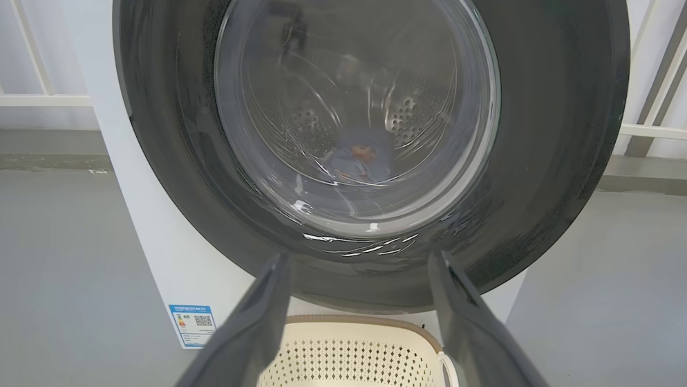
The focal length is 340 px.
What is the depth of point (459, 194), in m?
0.362
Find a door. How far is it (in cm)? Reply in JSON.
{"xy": [359, 257], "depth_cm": 41.0}
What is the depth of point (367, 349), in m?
0.522
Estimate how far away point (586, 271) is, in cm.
80.9
